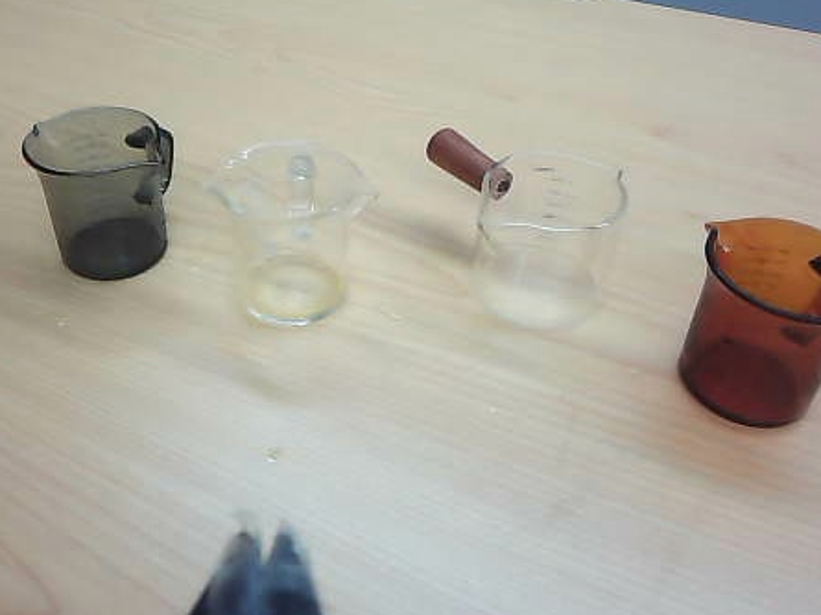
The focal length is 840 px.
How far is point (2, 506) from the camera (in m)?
0.294
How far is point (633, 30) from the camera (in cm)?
61.5
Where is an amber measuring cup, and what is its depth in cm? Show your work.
Pixel: (788, 290)
Endpoints: (767, 425), (809, 226)
Size in pixels = √((809 - 767)² + (425 - 226)²) = 203 px
Physical size ≈ 7.8 cm
Distance from the camera = focal length · physical size / size in pixels = 840 · 7.8 / 203 = 32.3 cm
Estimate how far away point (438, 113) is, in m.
0.518
